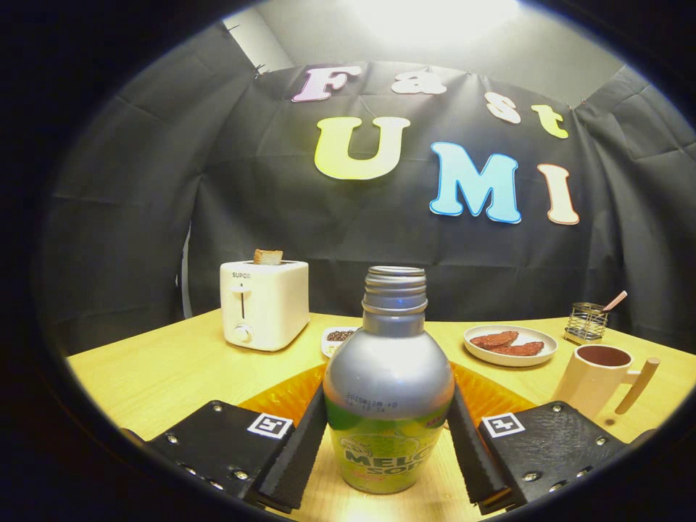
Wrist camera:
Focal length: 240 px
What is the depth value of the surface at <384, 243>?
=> 0.642 metres
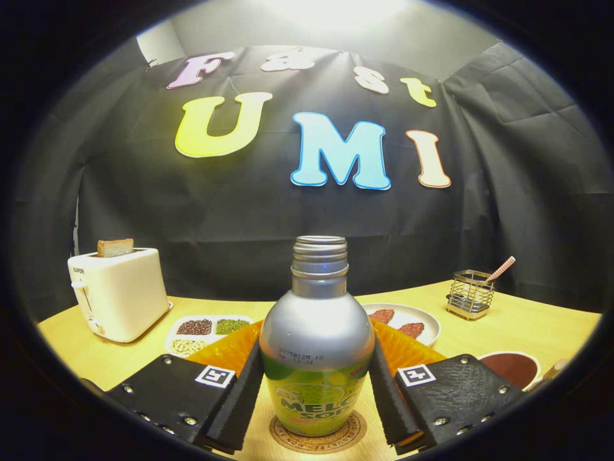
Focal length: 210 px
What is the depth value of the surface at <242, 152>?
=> 0.521 metres
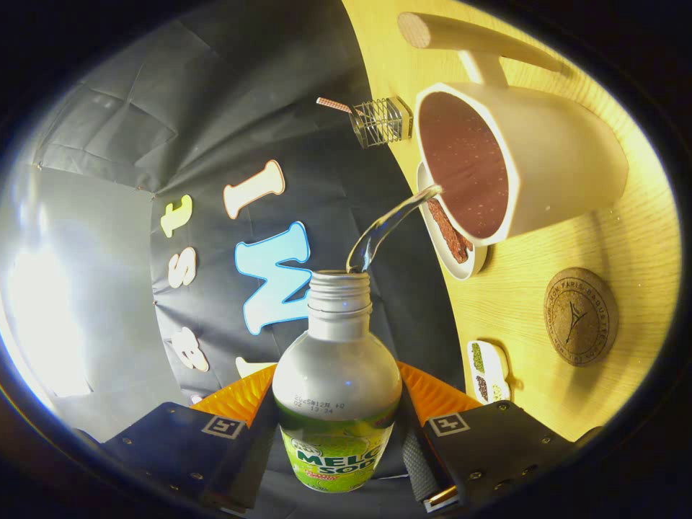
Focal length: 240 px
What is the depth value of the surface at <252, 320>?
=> 0.674 metres
